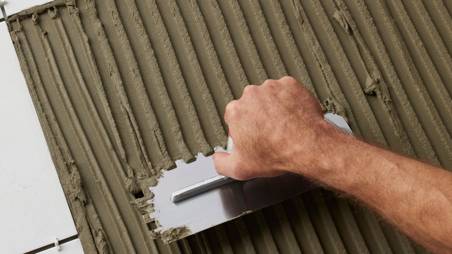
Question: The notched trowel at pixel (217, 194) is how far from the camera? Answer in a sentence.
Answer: That's 96.1 cm.

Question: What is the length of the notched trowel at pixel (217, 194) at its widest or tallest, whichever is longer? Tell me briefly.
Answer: Maybe 27.5 cm.

